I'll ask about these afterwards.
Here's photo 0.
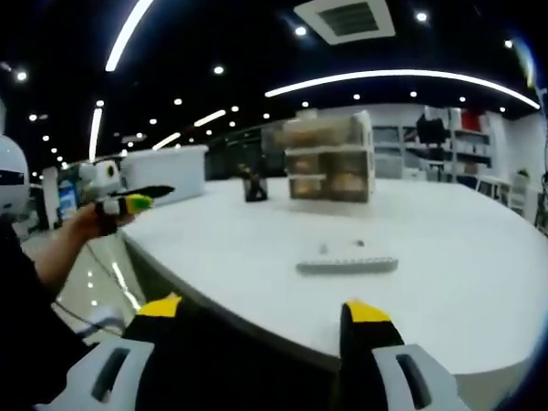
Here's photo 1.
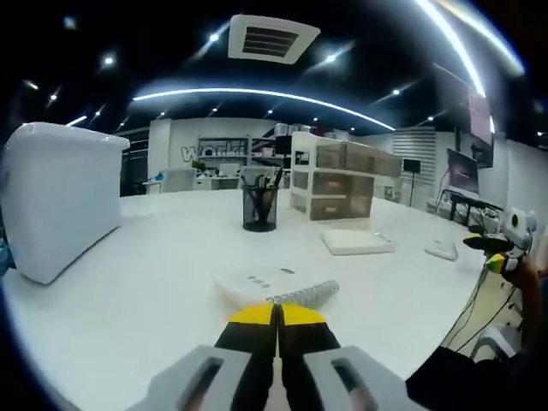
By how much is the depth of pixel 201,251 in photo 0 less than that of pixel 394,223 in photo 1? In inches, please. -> 8.6
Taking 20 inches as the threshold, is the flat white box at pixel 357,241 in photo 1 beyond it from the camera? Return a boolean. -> False
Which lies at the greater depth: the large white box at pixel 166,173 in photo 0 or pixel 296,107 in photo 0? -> pixel 296,107 in photo 0
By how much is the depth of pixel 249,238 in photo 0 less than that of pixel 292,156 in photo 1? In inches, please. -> 9.4
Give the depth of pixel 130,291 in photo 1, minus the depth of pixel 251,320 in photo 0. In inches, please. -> 1.0
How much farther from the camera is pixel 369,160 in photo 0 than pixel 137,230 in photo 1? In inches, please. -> 2.9
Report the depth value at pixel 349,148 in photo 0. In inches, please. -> 16.9
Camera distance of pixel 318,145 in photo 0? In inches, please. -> 14.8
